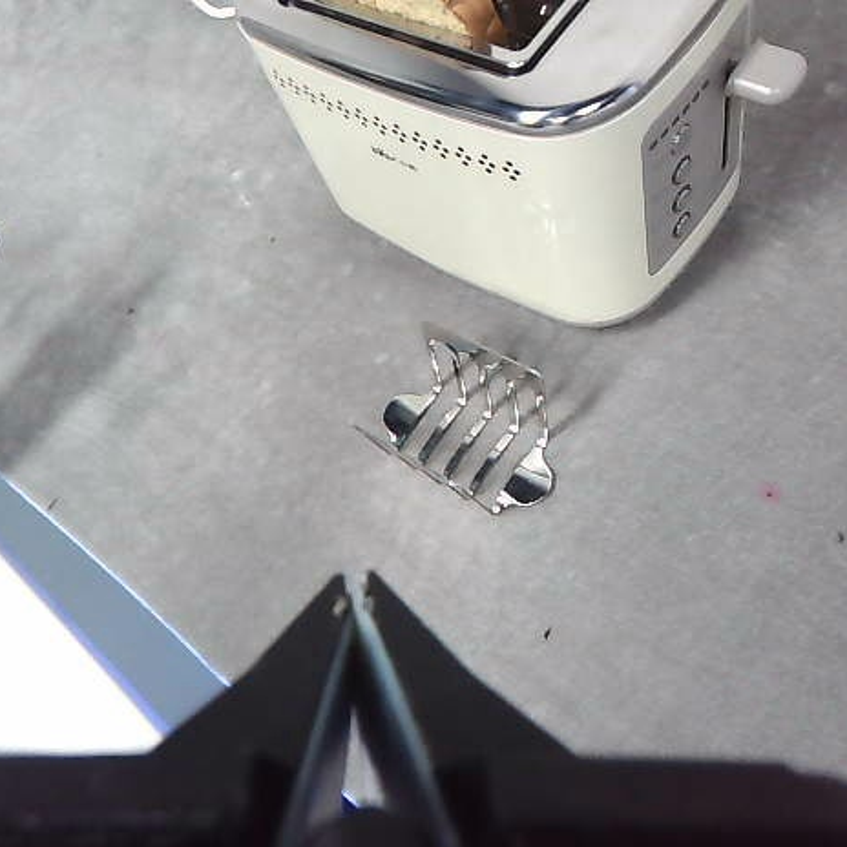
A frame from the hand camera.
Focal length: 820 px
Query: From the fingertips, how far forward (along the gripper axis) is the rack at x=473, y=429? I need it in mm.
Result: 351
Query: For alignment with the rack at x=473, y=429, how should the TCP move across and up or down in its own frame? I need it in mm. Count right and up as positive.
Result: (70, -101)
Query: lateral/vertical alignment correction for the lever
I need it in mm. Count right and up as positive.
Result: (179, 88)
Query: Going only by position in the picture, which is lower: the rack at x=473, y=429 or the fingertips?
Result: the fingertips
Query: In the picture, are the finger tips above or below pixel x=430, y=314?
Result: below
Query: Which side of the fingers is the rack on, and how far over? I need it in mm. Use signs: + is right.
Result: 70
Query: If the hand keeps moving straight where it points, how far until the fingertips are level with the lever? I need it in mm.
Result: 289
